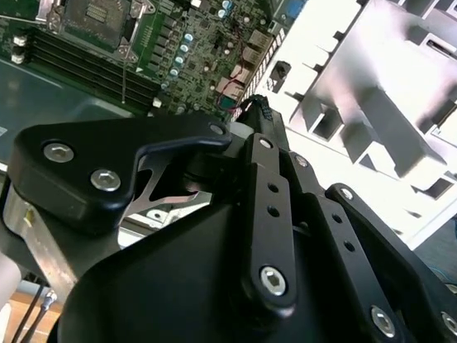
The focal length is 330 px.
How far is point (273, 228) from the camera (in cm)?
8.0
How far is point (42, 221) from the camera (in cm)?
7.3
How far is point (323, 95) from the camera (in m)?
0.377
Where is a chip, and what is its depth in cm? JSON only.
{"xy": [96, 12], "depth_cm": 32.1}
